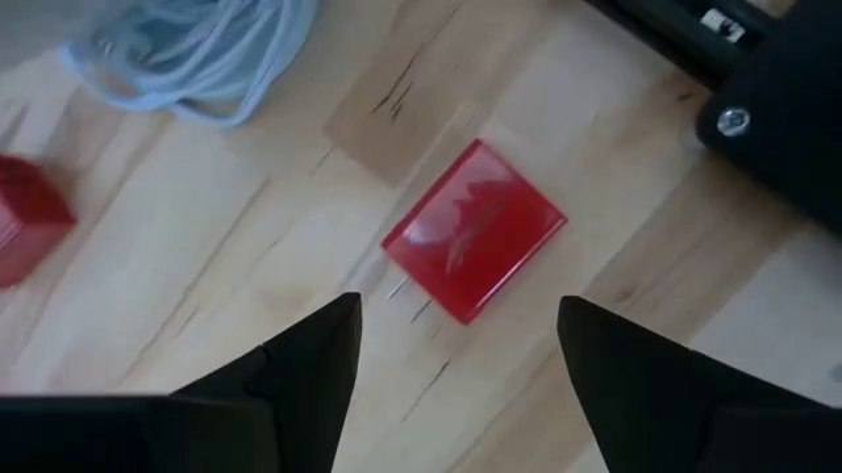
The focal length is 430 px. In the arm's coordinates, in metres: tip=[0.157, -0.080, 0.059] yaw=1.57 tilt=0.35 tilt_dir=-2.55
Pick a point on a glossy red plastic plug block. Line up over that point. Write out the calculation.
Glossy red plastic plug block: pixel (480, 222)
Where the gripper would land: (478, 276)
Error right in the picture ~ 0.000 m
Error up in the picture ~ 0.021 m
Picture right, in the arm's axes = (cos(yaw), sin(yaw)) = (cos(1.57), sin(1.57)) = (0.001, 1.000)
Picture up, in the arm's axes = (-sin(yaw), cos(yaw)) = (-1.000, 0.001)
Move = error right * picture right + error up * picture up = 0.000 * (0.001, 1.000) + 0.021 * (-1.000, 0.001) = (-0.021, 0.000) m
Target = tip + move = (0.157, -0.080) + (-0.021, 0.000) = (0.136, -0.080) m
Length of the move = sqrt((-0.021)**2 + 0.000**2) = 0.021 m
Already lined up (within 0.02 m)? 0.021 >= 0.02, so no
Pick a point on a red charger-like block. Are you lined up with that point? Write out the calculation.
Red charger-like block: pixel (36, 217)
Where the gripper would land: (478, 276)
Error right in the picture ~ -0.211 m
Error up in the picture ~ 0.023 m
Picture right, in the arm's axes = (cos(yaw), sin(yaw)) = (cos(1.57), sin(1.57)) = (0.001, 1.000)
Picture up, in the arm's axes = (-sin(yaw), cos(yaw)) = (-1.000, 0.001)
Move = error right * picture right + error up * picture up = -0.211 * (0.001, 1.000) + 0.023 * (-1.000, 0.001) = (-0.023, -0.211) m
Target = tip + move = (0.157, -0.080) + (-0.023, -0.211) = (0.134, -0.291) m
Length of the move = sqrt((-0.023)**2 + (-0.211)**2) = 0.212 m
Lined up (within 0.02 m)? 0.212 >= 0.02, so no
